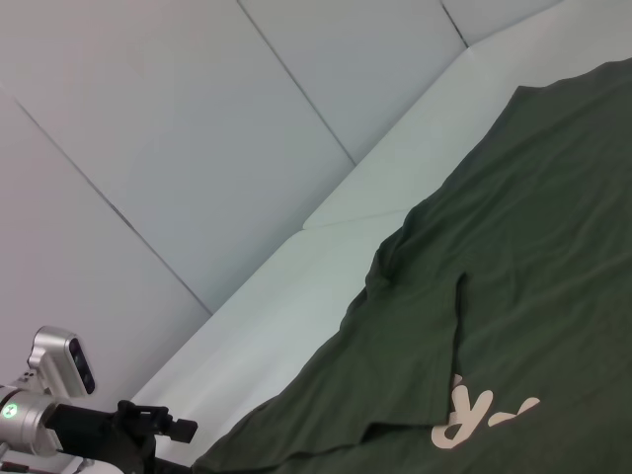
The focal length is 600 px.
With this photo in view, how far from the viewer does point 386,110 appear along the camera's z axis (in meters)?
1.226

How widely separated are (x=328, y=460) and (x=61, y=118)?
706 mm

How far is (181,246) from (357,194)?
1.024ft

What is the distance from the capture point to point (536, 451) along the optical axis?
0.342 meters

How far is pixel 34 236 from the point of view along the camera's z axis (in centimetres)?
90.1

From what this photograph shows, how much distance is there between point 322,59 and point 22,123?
54.3cm

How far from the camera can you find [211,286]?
3.415 feet

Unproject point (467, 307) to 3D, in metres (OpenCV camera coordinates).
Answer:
(0.123, 0.058, 0.508)

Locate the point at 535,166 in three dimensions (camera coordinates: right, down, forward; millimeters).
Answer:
(226, -77, 637)

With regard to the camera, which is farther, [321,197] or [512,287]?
[321,197]

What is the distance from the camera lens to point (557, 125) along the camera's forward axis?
683 millimetres

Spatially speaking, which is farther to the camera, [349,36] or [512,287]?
[349,36]

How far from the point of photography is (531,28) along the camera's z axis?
111.0 cm

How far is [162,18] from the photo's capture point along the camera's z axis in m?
1.001

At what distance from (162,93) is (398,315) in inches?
25.16

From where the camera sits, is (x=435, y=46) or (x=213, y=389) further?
(x=435, y=46)

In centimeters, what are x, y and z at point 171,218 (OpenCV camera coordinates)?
(-25.3, -3.5, 100.9)

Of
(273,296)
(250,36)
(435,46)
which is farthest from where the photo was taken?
(435,46)

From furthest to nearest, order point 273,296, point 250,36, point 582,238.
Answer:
point 250,36, point 273,296, point 582,238

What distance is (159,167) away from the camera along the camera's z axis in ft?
3.280

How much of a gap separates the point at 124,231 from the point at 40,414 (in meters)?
0.499

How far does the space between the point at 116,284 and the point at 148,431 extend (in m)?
0.481

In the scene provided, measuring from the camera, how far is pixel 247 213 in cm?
107.5
